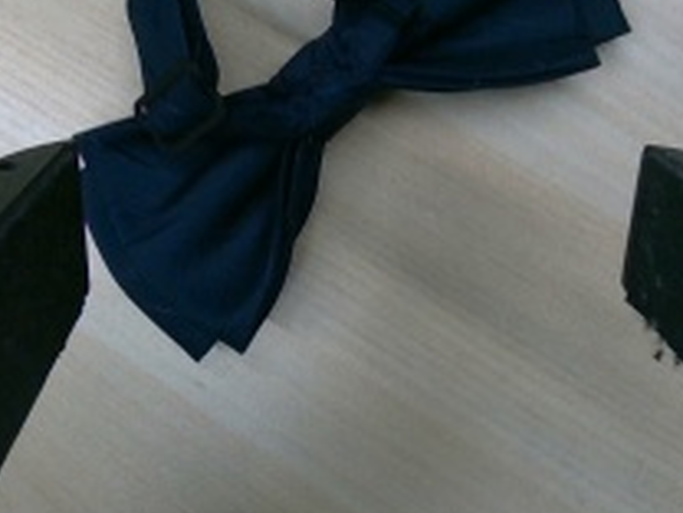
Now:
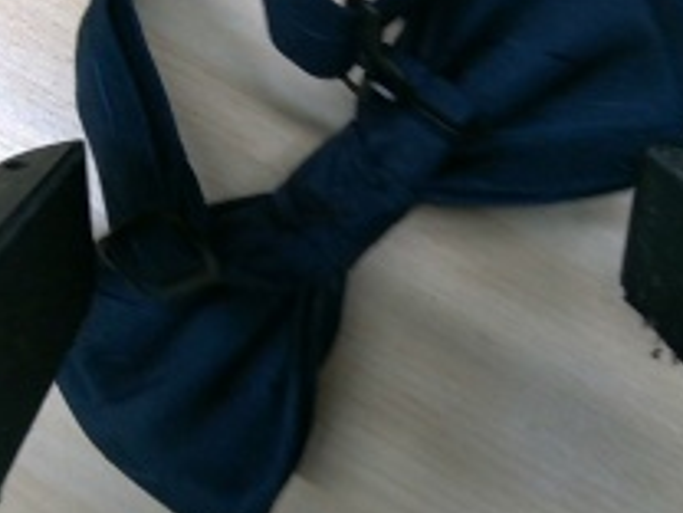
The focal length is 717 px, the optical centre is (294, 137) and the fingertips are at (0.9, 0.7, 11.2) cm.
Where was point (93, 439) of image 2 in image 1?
[120, 281]
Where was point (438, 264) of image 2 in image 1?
[396, 157]
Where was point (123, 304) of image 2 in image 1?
[146, 167]
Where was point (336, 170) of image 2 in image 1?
[316, 54]
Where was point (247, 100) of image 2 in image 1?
[254, 21]
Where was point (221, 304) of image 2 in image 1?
[226, 161]
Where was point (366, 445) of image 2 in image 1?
[332, 299]
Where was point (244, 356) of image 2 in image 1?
[244, 200]
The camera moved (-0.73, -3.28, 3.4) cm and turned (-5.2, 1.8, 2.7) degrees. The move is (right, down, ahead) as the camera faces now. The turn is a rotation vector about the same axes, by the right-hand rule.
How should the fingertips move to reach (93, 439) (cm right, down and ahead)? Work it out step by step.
In image 1: (120, 281)
Lens distortion: small
Corrected for the turn = (120, 281) rotated by (5.2, -1.8, -2.7) degrees = (104, 224)
Parallax in y = 224 − 439 = -215 px
Pixels from centre = 224 − 137 = 87 px
Depth = (focal length × move down − pixels from centre × move ahead) ÷ parallax = (717 × (-3.28) − 87 × 3.4) ÷ (-215) = (-2351.76 − 295.8) ÷ (-215) = -2647.56 ÷ (-215) = 12.3 cm
Right of the camera = (x − centre x) × depth ÷ focal length = (93 − 294) × 12.3 ÷ 717 = -3.4 cm
Down from the camera = (y − centre y) × depth ÷ focal length = (439 − 137) × 12.3 ÷ 717 = 5.2 cm
Offset = (right, down, depth) − fingertips = (-3.4, 5.2, 12.3) − (0.9, 0.7, 11.2) = (-4.3, 4.5, 1.1) cm
Between the fingers? no
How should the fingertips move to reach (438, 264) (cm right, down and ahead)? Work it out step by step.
In image 1: (396, 157)
Lens distortion: small
Corrected for the turn = (396, 157) rotated by (5.2, -1.8, -2.7) degrees = (373, 88)
Parallax in y = 88 − 264 = -176 px
Pixels from centre = 88 − 137 = -49 px
Depth = (focal length × move down − pixels from centre × move ahead) ÷ parallax = (717 × (-3.28) − (-49) × 3.4) ÷ (-176) = (-2351.76 − (-166.6)) ÷ (-176) = -2185.16 ÷ (-176) = 12.4 cm
Right of the camera = (x − centre x) × depth ÷ focal length = (438 − 294) × 12.4 ÷ 717 = 2.5 cm
Down from the camera = (y − centre y) × depth ÷ focal length = (264 − 137) × 12.4 ÷ 717 = 2.2 cm
Offset = (right, down, depth) − fingertips = (2.5, 2.2, 12.4) − (0.9, 0.7, 11.2) = (1.6, 1.5, 1.2) cm
Between the fingers? no
